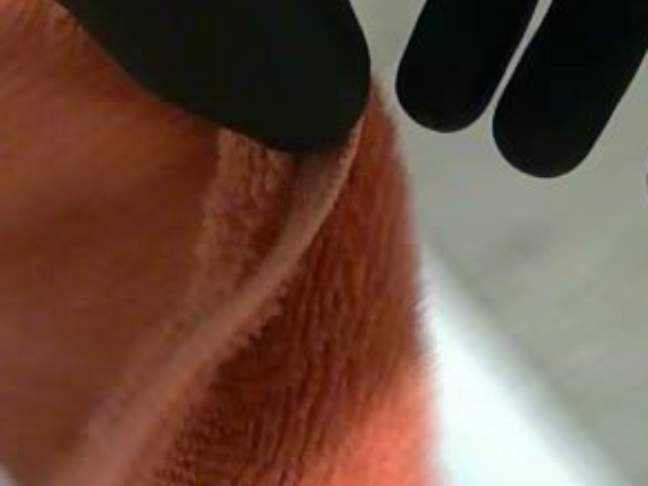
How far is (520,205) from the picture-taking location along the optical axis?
0.61m

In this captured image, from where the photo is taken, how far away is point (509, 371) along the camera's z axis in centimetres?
62.4

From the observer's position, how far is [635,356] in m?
0.59

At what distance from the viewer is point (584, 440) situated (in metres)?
0.61
